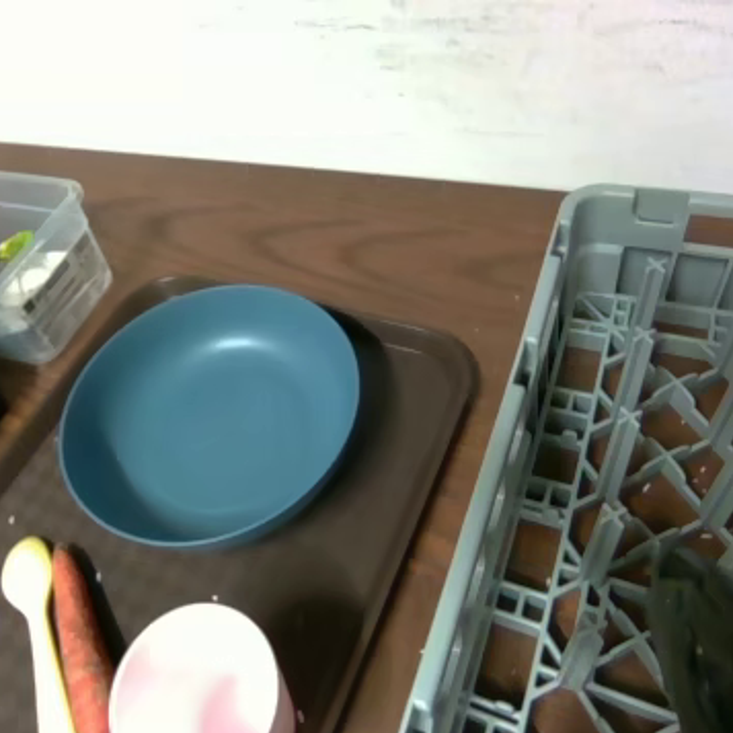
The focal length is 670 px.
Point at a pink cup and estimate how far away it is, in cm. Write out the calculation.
Position in the image: (198, 680)
Edges: (118, 671), (278, 671)
Size in pixels = 278 - 118 = 160 px
Actual size ≈ 7.4 cm
Depth = focal length · actual size / size in pixels = 670 · 7.4 / 160 = 31.0 cm
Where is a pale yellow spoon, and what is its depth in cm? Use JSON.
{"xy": [29, 577], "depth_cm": 42.5}
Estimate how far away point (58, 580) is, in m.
0.411
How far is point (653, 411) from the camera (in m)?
0.405
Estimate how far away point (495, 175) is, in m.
0.575
